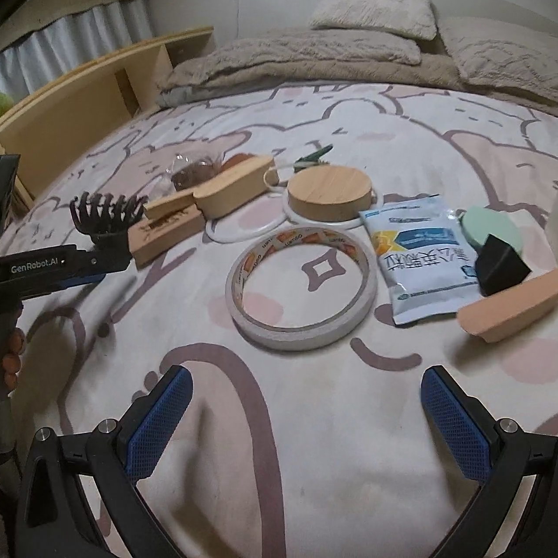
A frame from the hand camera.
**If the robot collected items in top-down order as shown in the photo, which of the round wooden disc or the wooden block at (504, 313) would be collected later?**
the wooden block

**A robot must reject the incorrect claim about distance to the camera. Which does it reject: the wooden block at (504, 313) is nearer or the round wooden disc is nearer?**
the round wooden disc is nearer

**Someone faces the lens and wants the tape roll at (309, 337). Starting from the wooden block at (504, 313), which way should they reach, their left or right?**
right

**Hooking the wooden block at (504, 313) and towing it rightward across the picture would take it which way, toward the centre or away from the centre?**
away from the centre

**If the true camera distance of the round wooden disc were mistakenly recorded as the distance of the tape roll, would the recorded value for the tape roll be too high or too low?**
too high

